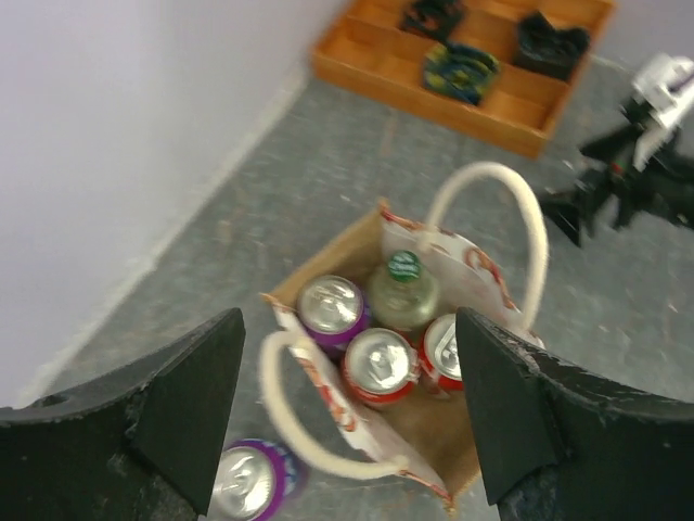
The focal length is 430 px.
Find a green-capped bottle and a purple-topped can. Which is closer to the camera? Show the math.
Green-capped bottle: pixel (403, 284), depth ~ 33.1 cm
Purple-topped can: pixel (331, 305), depth ~ 37.4 cm
Comparison: 33.1 < 37.4
Closer: green-capped bottle
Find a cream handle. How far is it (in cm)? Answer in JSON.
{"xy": [488, 172], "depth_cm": 26.8}
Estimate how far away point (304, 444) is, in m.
0.220
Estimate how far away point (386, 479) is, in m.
0.417
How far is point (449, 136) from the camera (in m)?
0.571
